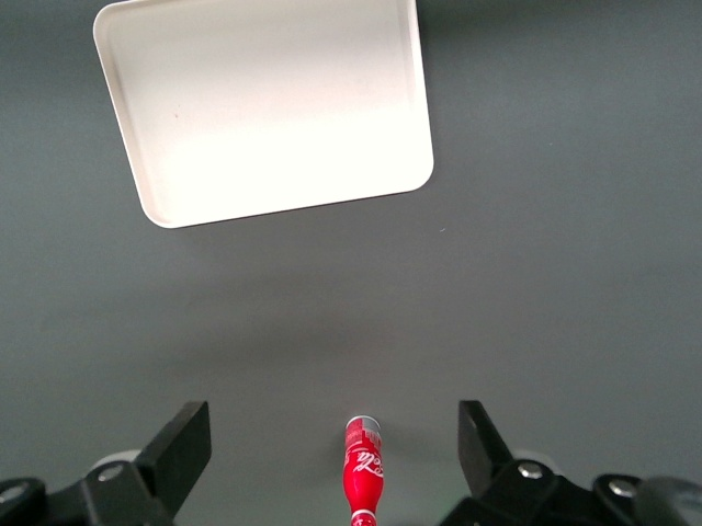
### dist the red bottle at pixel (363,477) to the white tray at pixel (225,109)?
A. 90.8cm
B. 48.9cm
B

